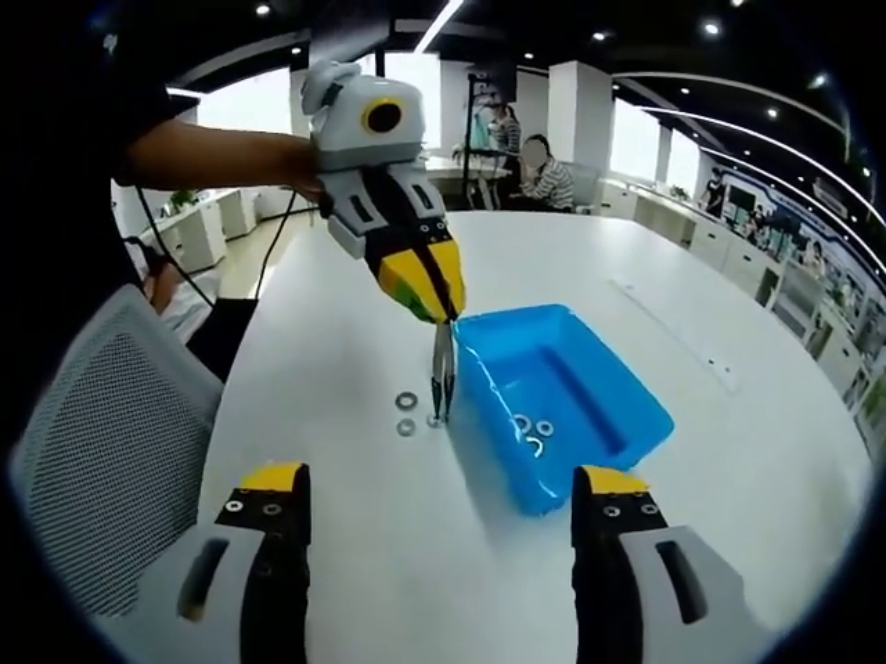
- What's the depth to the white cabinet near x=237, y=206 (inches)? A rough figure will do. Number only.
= 110
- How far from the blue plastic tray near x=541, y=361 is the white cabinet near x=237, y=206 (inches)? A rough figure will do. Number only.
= 163
